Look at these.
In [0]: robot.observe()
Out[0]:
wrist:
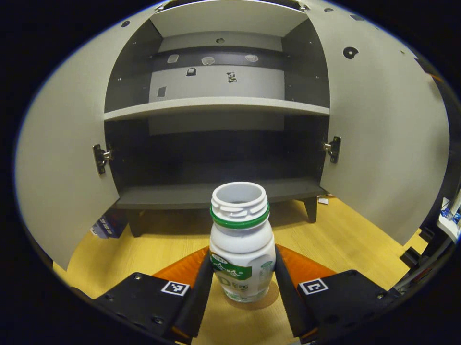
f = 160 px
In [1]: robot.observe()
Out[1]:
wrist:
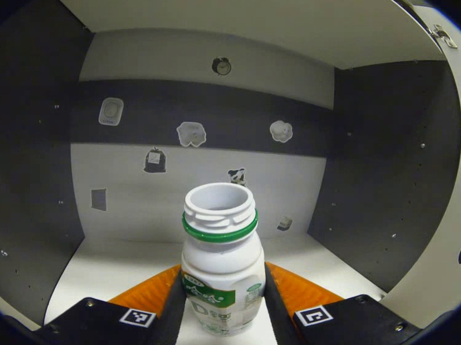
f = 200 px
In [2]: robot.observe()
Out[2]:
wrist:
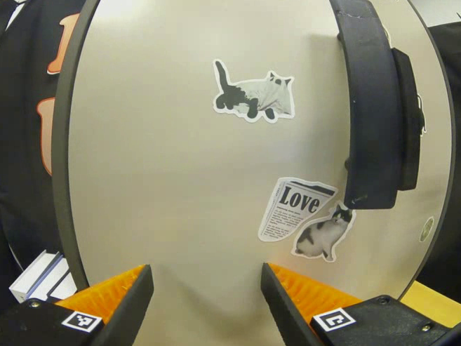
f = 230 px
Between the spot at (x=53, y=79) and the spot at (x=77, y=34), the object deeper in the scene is the spot at (x=53, y=79).
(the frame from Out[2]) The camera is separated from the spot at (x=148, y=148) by 0.16 meters.
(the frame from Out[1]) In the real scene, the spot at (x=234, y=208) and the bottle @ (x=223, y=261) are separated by 0.03 meters, point to point.
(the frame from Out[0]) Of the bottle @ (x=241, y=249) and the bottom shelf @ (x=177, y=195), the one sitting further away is the bottom shelf.
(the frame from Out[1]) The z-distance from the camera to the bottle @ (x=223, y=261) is 0.08 meters.
